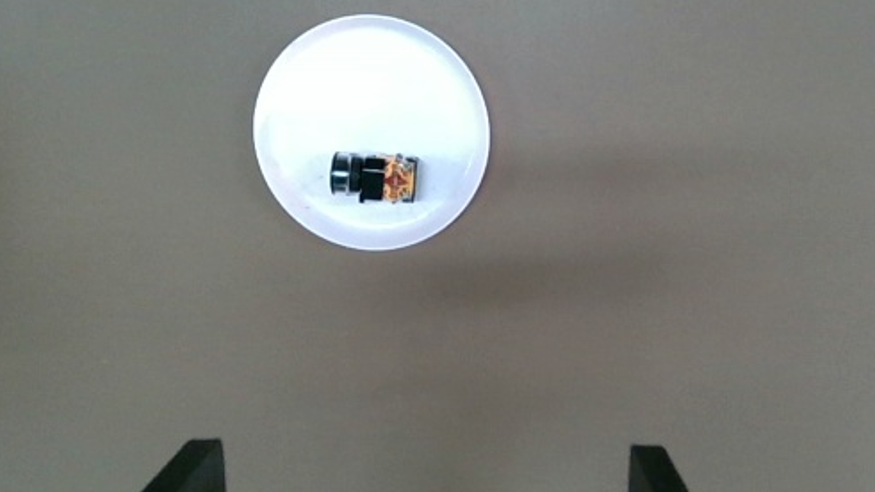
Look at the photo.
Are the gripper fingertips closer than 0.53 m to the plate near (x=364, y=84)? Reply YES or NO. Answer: YES
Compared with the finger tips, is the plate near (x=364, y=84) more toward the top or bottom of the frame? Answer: top
